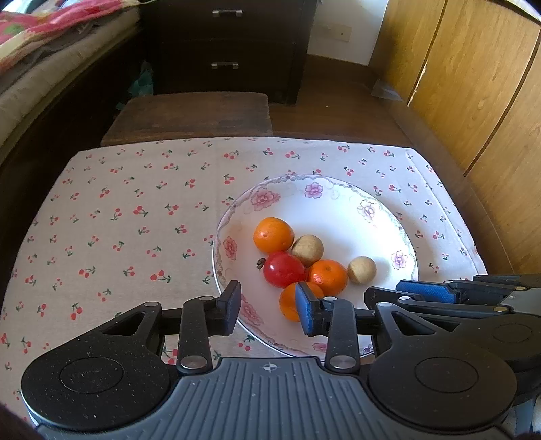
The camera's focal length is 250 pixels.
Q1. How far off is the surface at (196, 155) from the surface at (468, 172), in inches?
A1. 30.9 inches.

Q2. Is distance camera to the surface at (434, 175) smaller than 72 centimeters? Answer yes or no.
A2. Yes.

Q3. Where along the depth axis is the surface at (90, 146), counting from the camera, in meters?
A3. 0.435 meters.

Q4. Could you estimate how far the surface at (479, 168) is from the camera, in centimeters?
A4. 55.6 centimeters.

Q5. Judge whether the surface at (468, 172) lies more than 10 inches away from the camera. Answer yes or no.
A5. Yes.

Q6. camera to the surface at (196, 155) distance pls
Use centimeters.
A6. 32.2 centimeters.

